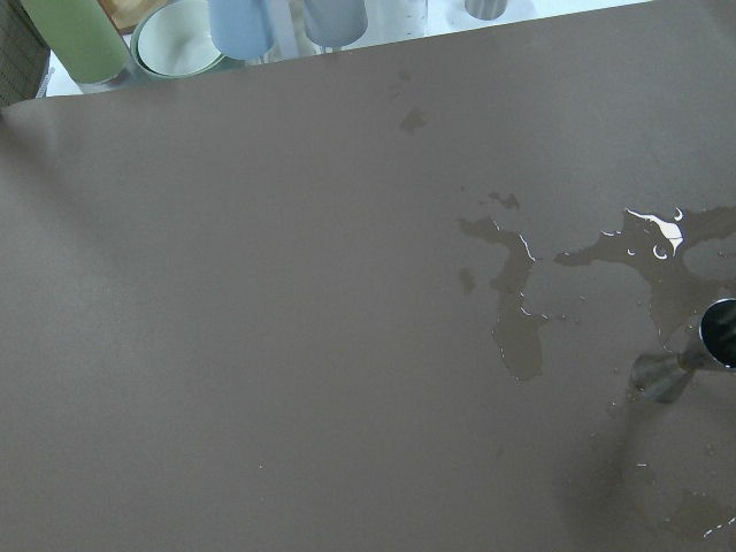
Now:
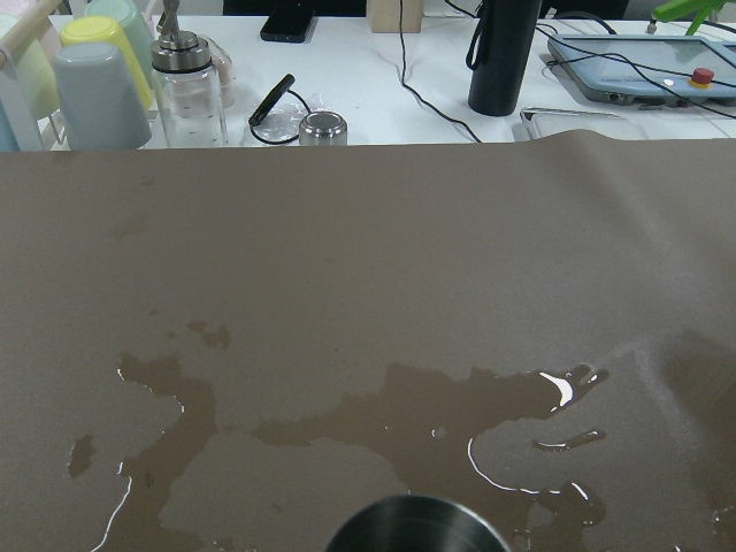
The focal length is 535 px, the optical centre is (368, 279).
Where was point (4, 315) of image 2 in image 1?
[371, 200]
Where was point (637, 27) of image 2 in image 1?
out of view
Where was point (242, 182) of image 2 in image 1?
[475, 68]
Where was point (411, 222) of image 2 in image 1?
[613, 93]
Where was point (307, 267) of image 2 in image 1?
[549, 142]
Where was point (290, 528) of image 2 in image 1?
[592, 308]
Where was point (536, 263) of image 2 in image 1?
[711, 122]
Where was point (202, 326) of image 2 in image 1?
[497, 195]
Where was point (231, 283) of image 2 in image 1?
[503, 161]
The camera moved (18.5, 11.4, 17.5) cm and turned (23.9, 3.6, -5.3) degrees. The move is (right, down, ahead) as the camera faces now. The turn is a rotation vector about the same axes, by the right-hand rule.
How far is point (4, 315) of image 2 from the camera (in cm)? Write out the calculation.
In image 1: (371, 200)
Lens distortion: small
Without the rotation = (371, 200) rotated by (-23.9, -3.6, 5.3) degrees = (333, 426)
Parallax in x = 333 − 4 = 329 px
Pixels from centre = 333 − 368 = -35 px
Depth = (focal length × move right − pixels from centre × move ahead) ÷ parallax = (535 × 18.5 − (-35) × 17.5) ÷ 329 = (9897.5 − (-612.5)) ÷ 329 = 10510 ÷ 329 = 31.9 cm
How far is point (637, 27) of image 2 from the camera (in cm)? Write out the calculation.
In image 1: out of view, so can't triangulate
Estimated depth ≈ 108.4 cm
